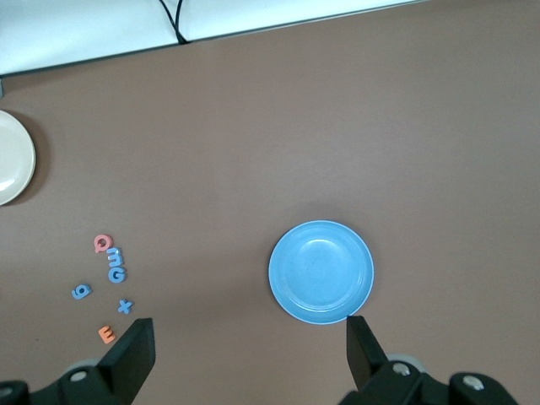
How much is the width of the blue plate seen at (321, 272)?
About 0.196 m.
